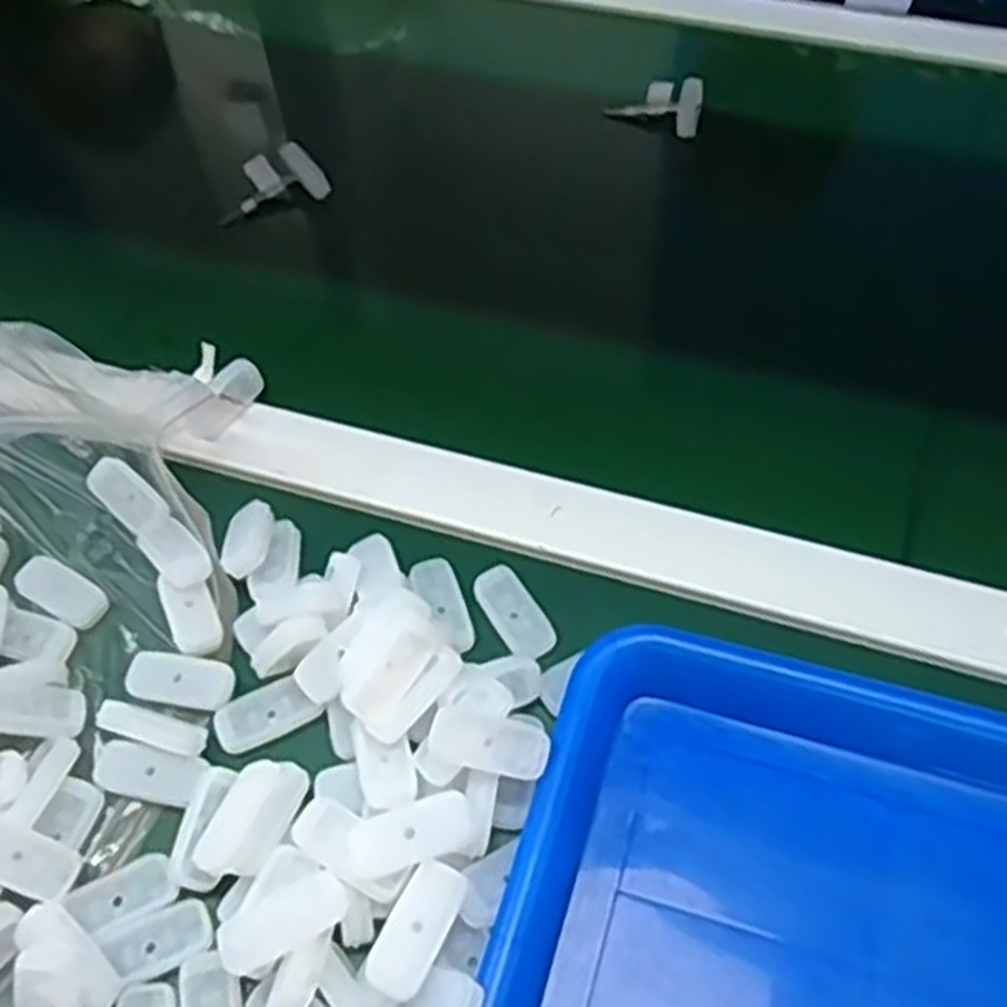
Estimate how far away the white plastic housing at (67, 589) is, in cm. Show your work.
Edge pixels: (22, 566), (101, 619)
Actual size ≈ 4.0 cm
Size in the image = √((101 - 22)² + (619 - 566)²) = 95 px
Focal length ≈ 1010 px
Depth = focal length × actual size / size in the image = 1010 × 4.0 / 95 = 42.5 cm
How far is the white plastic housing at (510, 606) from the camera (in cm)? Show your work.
Edge pixels: (484, 571), (544, 655)
Actual size ≈ 4.2 cm
Size in the image = √((544 - 484)² + (655 - 571)²) = 103 px
Depth = focal length × actual size / size in the image = 1010 × 4.2 / 103 = 41.2 cm
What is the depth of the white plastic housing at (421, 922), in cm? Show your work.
Edge pixels: (448, 865), (382, 994)
Actual size ≈ 4.6 cm
Size in the image = √((448 - 382)² + (994 - 865)²) = 145 px
Depth = focal length × actual size / size in the image = 1010 × 4.6 / 145 = 32.0 cm
